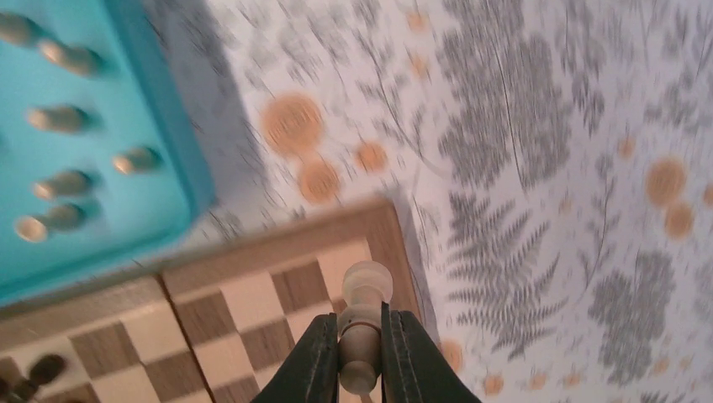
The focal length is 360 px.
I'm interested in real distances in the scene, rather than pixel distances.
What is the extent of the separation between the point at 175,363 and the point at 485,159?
24.5 centimetres

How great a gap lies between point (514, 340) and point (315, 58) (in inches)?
10.54

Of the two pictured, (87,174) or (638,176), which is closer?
(87,174)

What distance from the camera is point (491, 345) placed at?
0.964 feet

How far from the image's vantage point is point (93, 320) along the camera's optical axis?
0.204 metres

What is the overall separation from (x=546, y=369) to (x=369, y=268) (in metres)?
0.281

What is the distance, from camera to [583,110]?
268 millimetres

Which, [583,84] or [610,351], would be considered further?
[610,351]

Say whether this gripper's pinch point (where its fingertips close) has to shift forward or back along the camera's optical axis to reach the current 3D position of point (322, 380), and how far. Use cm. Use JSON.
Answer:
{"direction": "back", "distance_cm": 3.0}

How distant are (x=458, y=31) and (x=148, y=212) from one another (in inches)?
9.08

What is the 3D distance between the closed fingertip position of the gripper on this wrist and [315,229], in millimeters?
129

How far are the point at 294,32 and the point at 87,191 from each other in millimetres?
156

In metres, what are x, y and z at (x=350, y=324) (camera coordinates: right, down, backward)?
(-0.002, 0.030, -0.089)

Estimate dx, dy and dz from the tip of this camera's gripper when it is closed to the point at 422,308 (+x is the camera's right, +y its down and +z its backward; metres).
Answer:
(0.047, 0.045, -0.179)

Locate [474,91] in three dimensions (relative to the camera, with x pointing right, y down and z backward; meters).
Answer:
(0.081, -0.078, -0.249)

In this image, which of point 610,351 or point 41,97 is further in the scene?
point 610,351

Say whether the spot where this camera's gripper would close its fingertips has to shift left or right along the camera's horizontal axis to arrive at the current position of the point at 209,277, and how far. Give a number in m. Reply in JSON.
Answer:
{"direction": "left", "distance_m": 0.090}

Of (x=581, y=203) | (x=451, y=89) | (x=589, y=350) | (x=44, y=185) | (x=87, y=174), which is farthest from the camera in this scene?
(x=589, y=350)

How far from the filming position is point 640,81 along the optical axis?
0.273m

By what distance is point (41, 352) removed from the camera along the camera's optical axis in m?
0.202

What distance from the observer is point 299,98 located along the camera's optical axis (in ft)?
0.745

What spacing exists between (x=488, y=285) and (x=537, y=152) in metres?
0.108

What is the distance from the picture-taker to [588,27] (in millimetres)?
256

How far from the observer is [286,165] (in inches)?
9.20

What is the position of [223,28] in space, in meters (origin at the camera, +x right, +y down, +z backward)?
(-0.079, -0.104, -0.211)

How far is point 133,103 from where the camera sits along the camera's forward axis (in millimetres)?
208

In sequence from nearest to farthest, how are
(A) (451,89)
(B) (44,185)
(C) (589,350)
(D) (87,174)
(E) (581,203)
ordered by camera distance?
(B) (44,185) → (D) (87,174) → (A) (451,89) → (E) (581,203) → (C) (589,350)
